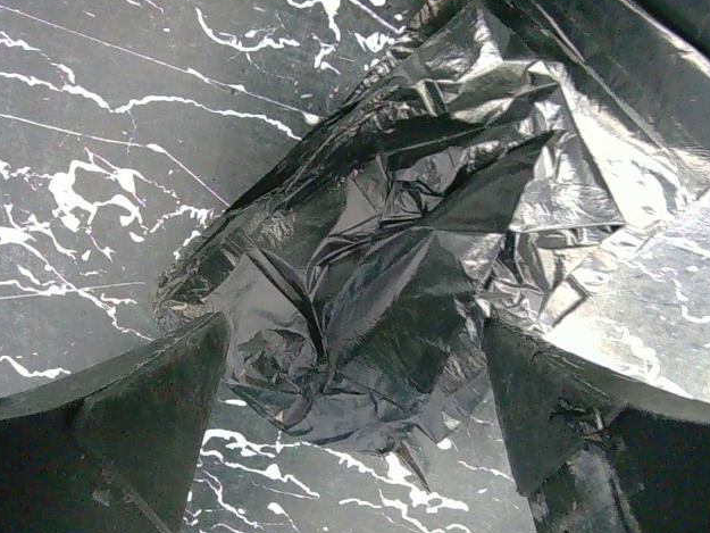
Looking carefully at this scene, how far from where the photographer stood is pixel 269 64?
16.5 centimetres

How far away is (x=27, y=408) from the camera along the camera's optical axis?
2.67 inches

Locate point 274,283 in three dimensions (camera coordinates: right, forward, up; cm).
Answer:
(-2.8, 15.6, -0.6)

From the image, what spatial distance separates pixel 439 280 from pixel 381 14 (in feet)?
0.323

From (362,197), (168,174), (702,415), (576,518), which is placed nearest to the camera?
(702,415)

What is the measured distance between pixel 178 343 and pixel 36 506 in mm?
52

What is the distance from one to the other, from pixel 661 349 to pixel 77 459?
19.4 centimetres

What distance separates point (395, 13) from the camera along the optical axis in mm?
156

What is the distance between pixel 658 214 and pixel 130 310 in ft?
0.721

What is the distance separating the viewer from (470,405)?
0.184 metres

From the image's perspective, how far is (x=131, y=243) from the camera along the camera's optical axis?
0.191 meters

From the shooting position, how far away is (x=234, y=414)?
0.673 feet

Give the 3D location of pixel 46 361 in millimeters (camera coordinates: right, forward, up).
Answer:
(-150, 213, -46)

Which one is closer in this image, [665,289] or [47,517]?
[47,517]

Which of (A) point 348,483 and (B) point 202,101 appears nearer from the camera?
(B) point 202,101

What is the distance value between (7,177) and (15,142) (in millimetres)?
16

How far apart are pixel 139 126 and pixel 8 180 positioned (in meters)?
0.068

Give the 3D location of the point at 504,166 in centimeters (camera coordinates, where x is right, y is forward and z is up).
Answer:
(4.8, 14.2, 3.2)

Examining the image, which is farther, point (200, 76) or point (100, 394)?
point (200, 76)

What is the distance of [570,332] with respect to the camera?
17.5cm

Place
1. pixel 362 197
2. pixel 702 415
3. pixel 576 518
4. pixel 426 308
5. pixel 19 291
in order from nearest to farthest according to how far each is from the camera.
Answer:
pixel 702 415, pixel 576 518, pixel 426 308, pixel 362 197, pixel 19 291

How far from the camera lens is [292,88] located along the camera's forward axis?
6.56 inches

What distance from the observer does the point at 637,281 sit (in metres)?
0.167
